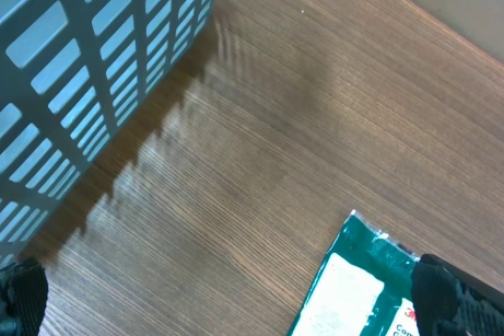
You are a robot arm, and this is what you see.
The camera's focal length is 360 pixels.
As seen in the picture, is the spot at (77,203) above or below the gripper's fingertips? In the picture, the spot at (77,203) is above the gripper's fingertips.
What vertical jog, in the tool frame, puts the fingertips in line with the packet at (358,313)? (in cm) It's 19.9 centimeters down in the gripper's frame.
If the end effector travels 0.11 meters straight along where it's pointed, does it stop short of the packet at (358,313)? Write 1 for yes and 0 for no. 1
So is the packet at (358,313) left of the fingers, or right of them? Hmm, right.
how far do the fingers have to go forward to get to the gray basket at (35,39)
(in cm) Something like 5.9 centimeters.
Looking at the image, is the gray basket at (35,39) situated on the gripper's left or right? Left, I think.
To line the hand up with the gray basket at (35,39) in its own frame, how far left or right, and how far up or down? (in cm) Go 6.9 centimeters left and 5.3 centimeters up.
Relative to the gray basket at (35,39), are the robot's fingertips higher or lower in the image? In the image, the robot's fingertips appear lower than the gray basket at (35,39).
